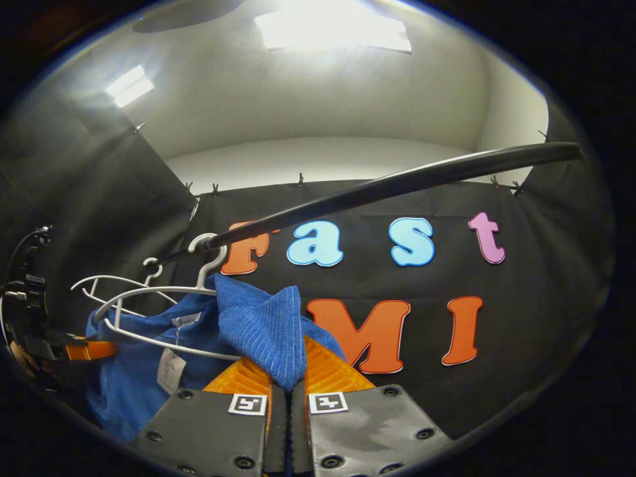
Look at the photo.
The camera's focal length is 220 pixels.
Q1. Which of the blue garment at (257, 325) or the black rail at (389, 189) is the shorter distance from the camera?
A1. blue garment

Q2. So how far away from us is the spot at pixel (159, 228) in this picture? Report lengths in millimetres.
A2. 940

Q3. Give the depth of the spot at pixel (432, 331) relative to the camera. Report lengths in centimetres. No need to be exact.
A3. 64

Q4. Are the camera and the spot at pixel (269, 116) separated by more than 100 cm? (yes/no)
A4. Yes

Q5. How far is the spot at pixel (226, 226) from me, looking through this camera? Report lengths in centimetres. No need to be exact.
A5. 105

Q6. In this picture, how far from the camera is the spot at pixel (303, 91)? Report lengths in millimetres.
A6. 1541

